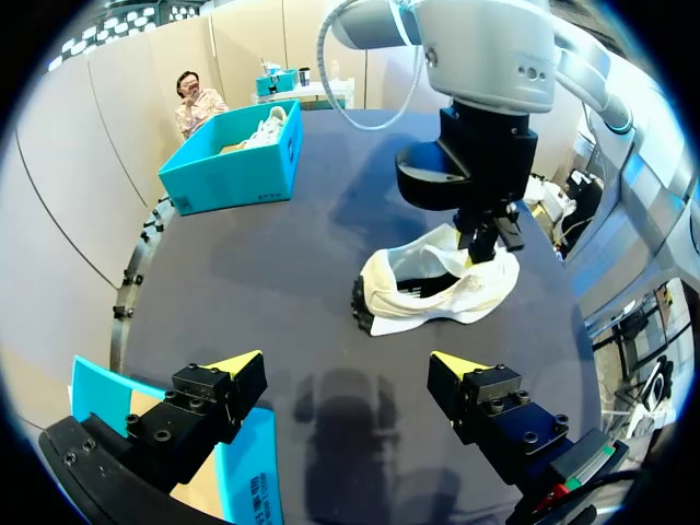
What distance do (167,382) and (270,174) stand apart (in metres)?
0.430

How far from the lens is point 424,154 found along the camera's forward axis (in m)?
0.171

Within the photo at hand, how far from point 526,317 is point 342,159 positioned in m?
0.576

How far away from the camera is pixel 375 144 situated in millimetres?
636

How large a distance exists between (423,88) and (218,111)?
1.789 meters

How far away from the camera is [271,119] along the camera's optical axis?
50.9cm

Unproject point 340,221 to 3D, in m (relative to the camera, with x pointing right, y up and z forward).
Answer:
(-0.014, 0.090, 0.442)

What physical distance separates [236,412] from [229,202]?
49.7cm

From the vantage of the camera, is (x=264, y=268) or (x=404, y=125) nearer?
(x=264, y=268)

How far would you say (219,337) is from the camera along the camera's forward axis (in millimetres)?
310

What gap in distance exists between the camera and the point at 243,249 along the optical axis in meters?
0.404

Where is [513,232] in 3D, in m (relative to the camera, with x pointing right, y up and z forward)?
(0.138, 0.030, 0.155)

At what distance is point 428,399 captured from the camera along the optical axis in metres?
0.264

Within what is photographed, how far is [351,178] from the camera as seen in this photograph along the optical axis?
0.526m

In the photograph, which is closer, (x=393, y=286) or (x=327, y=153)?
(x=393, y=286)

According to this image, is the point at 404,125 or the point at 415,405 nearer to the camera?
the point at 415,405

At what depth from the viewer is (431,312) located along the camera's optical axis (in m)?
0.285

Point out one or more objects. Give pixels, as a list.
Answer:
- shoe (438, 290)
